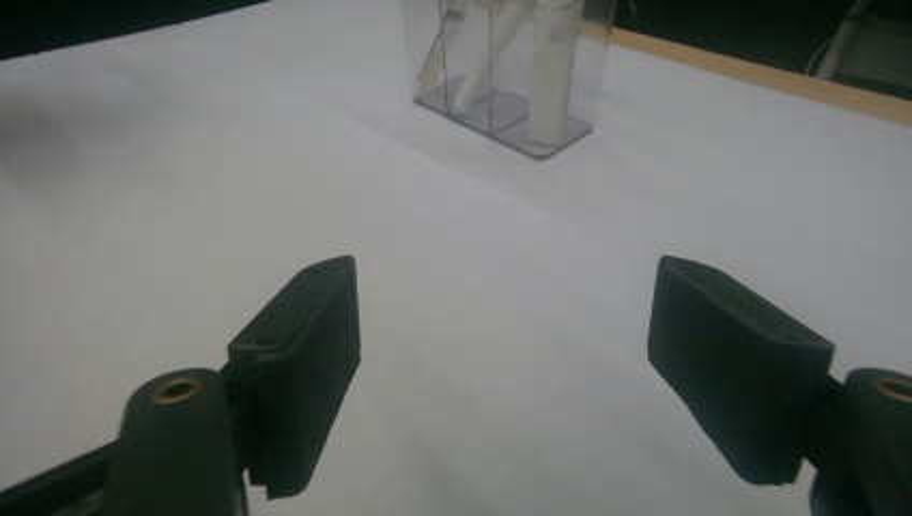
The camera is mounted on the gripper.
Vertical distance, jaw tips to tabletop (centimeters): 7.3
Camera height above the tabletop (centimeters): 15.6
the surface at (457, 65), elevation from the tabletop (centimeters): 4.0
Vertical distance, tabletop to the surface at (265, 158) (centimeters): 0.0
